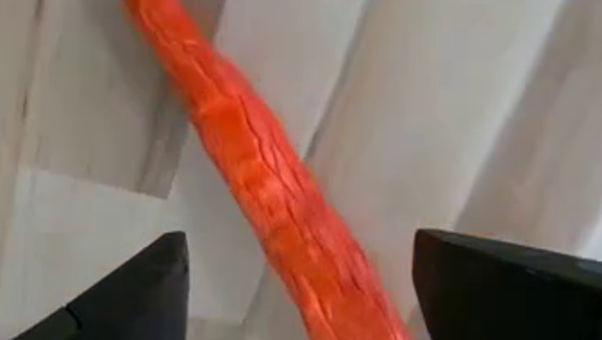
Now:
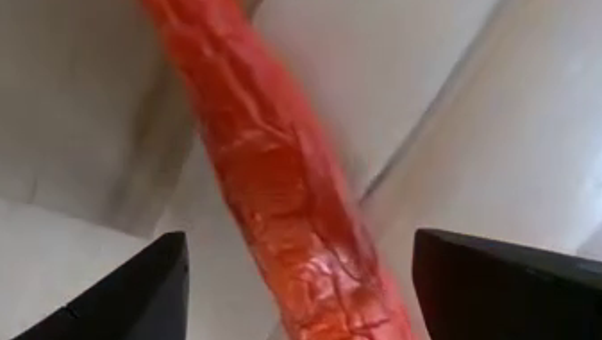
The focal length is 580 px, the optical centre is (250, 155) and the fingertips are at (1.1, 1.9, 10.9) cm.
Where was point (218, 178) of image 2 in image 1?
[204, 144]
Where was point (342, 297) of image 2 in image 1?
[293, 214]
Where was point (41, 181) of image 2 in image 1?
[94, 163]
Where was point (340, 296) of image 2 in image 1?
[292, 212]
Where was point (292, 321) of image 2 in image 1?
[263, 238]
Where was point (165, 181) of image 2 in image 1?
[172, 157]
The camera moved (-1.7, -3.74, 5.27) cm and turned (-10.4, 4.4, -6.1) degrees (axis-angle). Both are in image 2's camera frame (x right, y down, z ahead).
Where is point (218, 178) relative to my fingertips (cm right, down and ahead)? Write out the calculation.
In image 1: (204, 144)
Lens distortion: small
With the camera's turn undone = (204, 144) rotated by (10.4, -4.4, 6.1) degrees = (165, 29)
Shift in y = 29 - 178 = -149 px
Pixels from centre = 29 - 155 = -126 px
Depth = (focal length * move down - pixels from centre * move ahead) / shift = (580 * (-3.74) - (-126) * 5.27) / (-149) = (-2169.2 - (-664.02)) / (-149) = -1505.18 / (-149) = 10.1 cm
Right of the camera = (x - centre x) * depth / focal length = (218 - 250) * 10.1 / 580 = -0.6 cm
Down from the camera = (y - centre y) * depth / focal length = (178 - 155) * 10.1 / 580 = 0.4 cm
From the fingertips = (right, down, depth) - fingertips = (-0.6, 0.4, 10.1) - (1.1, 1.9, 10.9) = (-1.7, -1.5, -0.8) cm
Between the fingers? maybe
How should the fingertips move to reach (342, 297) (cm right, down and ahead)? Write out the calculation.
In image 1: (293, 214)
Lens distortion: small
With the camera's turn undone = (293, 214) rotated by (10.4, -4.4, 6.1) degrees = (247, 110)
Shift in y = 110 - 297 = -187 px
Pixels from centre = 110 - 155 = -45 px
Depth = (focal length * move down - pixels from centre * move ahead) / shift = (580 * (-3.74) - (-45) * 5.27) / (-187) = (-2169.2 - (-237.15)) / (-187) = -1932.05 / (-187) = 10.3 cm
Right of the camera = (x - centre x) * depth / focal length = (342 - 250) * 10.3 / 580 = 1.6 cm
Down from the camera = (y - centre y) * depth / focal length = (297 - 155) * 10.3 / 580 = 2.5 cm
From the fingertips = (right, down, depth) - fingertips = (1.6, 2.5, 10.3) - (1.1, 1.9, 10.9) = (0.5, 0.6, -0.6) cm
Between the fingers? yes
